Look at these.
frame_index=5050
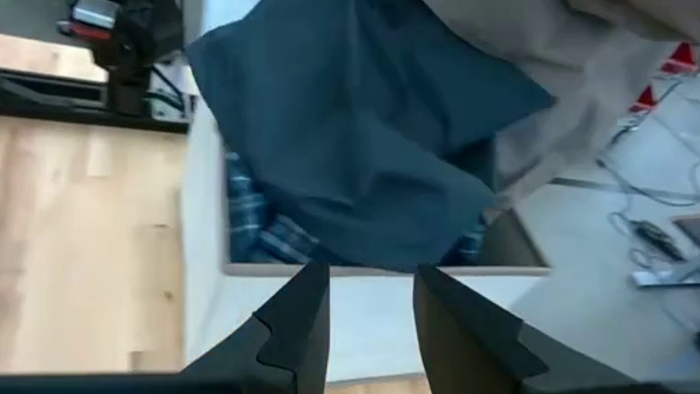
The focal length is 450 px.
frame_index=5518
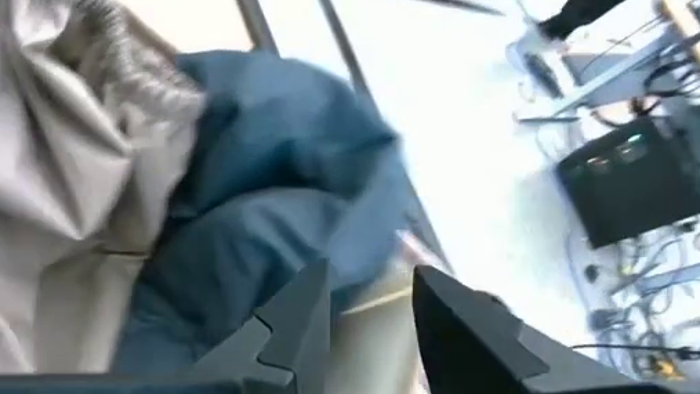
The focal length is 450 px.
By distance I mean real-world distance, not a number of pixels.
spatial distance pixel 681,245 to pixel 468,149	126 centimeters
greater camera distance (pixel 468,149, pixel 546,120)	pixel 546,120
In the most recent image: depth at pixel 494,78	240 centimeters
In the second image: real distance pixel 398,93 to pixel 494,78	81 centimeters
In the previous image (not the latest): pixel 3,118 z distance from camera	54 centimeters
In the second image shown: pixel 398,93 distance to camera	187 centimeters
